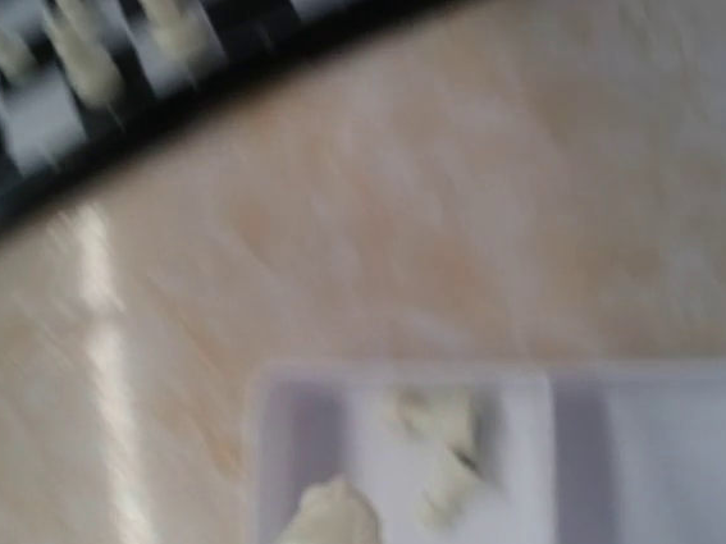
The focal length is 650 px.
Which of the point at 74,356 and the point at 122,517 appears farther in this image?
the point at 74,356

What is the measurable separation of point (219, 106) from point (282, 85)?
0.026m

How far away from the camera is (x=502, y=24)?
0.806 feet

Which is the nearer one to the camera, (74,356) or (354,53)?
(74,356)

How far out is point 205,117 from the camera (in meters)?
0.245

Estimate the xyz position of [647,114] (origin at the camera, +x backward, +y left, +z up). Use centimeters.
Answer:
(-22.7, -10.5, 5.8)

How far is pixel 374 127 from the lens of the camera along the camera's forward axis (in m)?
0.239

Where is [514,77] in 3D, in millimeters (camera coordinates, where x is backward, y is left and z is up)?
(-238, -57, 73)

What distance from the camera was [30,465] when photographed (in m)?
0.217

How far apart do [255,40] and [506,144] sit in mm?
101

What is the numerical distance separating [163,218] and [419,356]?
109 mm

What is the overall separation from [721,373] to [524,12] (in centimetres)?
15.4

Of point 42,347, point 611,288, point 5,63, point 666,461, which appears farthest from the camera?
point 5,63

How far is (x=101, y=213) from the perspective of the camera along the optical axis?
24.4 centimetres

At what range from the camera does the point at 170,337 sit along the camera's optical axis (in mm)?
224

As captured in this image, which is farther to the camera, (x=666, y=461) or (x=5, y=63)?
(x=5, y=63)

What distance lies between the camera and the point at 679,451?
18.9 cm

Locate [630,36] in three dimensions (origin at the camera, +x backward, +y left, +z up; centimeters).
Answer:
(-23.8, -10.5, 9.2)

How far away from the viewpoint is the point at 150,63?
0.241 meters

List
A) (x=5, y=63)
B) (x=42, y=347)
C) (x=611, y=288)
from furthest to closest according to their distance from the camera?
(x=5, y=63) → (x=42, y=347) → (x=611, y=288)

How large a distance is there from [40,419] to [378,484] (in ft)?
0.414

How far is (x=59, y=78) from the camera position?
24.7cm

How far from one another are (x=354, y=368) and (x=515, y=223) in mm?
74
